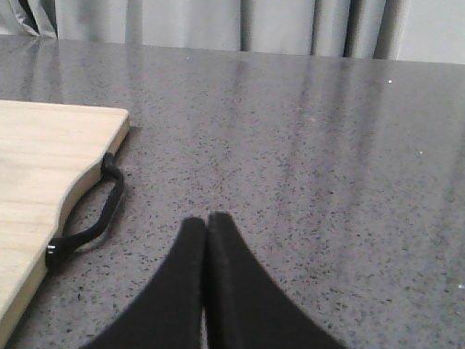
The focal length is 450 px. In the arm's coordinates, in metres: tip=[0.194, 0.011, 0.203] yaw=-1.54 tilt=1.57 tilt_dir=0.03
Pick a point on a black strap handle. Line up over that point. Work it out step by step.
Black strap handle: at (62, 246)
Going straight down, the gripper lands: below the image
Error right in the image ≈ -0.076 m
Error up in the image ≈ 0.100 m
Image right, in the arm's axes = (cos(yaw), sin(yaw)) = (cos(-1.54), sin(-1.54)) = (0.031, -1.000)
Image up, in the arm's axes = (-sin(yaw), cos(yaw)) = (1.000, 0.031)
Move = error right × image right + error up × image up = -0.076 × (0.031, -1.000) + 0.100 × (1.000, 0.031) = (0.098, 0.079) m
Target = tip + move = (0.194, 0.011) + (0.098, 0.079) = (0.292, 0.090) m
Distance to move = √(0.098² + 0.079²) = 0.126 m
Already lined up (within 0.02 m)? 0.126 ≥ 0.02, so no
